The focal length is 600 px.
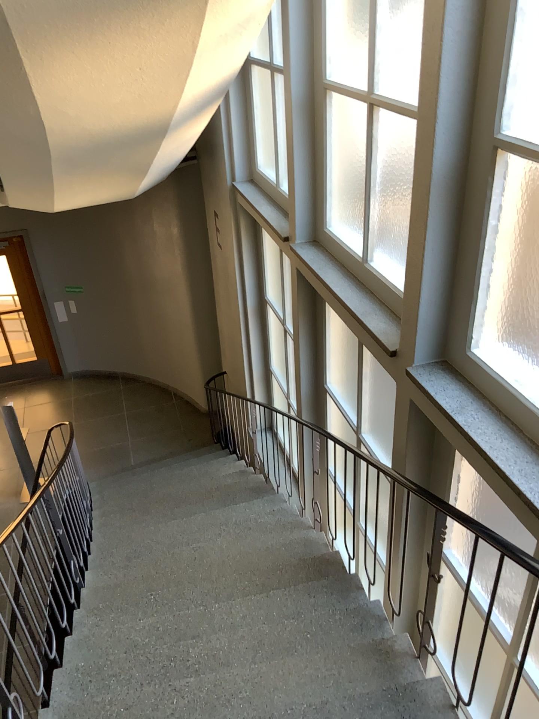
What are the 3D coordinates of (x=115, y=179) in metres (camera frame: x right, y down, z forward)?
(-1.24, -1.39, 4.84)

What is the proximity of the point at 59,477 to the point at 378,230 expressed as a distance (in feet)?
8.59

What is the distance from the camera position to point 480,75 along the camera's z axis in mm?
2057

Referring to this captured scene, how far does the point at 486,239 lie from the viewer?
7.57 feet

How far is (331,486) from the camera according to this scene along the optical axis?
3.97m

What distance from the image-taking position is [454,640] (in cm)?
220

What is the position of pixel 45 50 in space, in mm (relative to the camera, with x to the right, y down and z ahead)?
(-951, -1282, 2551)

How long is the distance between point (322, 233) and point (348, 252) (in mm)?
405

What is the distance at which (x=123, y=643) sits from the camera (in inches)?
117

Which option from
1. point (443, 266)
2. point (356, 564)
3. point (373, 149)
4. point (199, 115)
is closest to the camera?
point (443, 266)

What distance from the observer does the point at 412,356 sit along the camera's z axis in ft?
8.79

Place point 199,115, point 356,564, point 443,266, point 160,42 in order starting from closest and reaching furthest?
point 443,266
point 160,42
point 356,564
point 199,115

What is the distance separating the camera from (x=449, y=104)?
215 centimetres

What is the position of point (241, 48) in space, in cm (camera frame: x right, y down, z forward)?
(-14, -160, 316)

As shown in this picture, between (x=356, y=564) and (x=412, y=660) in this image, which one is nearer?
(x=412, y=660)

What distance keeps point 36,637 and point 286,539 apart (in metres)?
1.89

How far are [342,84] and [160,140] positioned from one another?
1.47 metres

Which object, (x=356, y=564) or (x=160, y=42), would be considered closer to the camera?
(x=160, y=42)

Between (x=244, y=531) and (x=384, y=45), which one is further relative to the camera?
(x=244, y=531)

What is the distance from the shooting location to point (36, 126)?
3398 millimetres

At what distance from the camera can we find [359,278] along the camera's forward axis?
341 cm

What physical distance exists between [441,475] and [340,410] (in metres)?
1.44

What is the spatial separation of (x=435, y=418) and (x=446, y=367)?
0.25 m
